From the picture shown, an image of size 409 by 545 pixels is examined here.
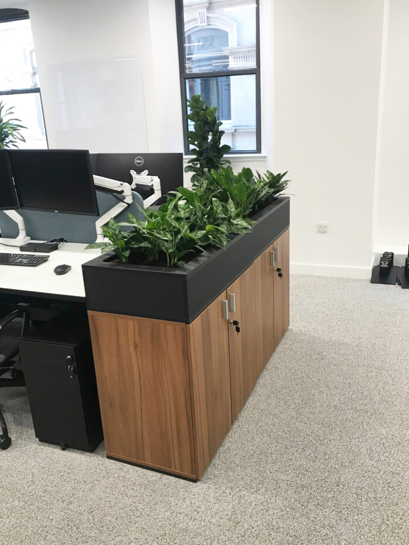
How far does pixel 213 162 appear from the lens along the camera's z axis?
4.39m

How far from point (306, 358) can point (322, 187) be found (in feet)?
5.28

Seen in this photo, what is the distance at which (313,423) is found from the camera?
7.30ft

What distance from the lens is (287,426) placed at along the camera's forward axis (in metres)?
2.21

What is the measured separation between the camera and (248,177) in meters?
2.39

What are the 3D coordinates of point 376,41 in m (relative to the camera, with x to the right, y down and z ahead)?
(1.18, -1.58, 3.45)

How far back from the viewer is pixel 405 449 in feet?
6.63

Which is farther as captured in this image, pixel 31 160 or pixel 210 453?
pixel 31 160

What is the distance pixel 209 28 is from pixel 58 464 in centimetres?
410

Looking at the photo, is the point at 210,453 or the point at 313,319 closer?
the point at 210,453

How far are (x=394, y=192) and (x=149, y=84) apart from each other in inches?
93.1

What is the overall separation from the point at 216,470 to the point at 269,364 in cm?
89

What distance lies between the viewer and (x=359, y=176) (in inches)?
148

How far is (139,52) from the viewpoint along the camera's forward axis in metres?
4.53

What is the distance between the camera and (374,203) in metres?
3.82

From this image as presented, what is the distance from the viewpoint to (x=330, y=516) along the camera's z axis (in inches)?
66.8

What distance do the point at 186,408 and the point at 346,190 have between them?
2580 mm

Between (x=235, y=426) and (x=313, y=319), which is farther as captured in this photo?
(x=313, y=319)

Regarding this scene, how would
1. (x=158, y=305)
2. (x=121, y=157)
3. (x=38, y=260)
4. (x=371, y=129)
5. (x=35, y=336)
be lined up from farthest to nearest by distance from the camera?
(x=371, y=129)
(x=121, y=157)
(x=38, y=260)
(x=35, y=336)
(x=158, y=305)

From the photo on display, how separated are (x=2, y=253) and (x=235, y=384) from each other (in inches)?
54.2

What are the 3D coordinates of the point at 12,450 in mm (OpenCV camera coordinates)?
(-812, 754, 2105)

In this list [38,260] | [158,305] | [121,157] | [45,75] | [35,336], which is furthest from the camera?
[45,75]

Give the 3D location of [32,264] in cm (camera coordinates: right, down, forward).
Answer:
(-82, -4, 239)
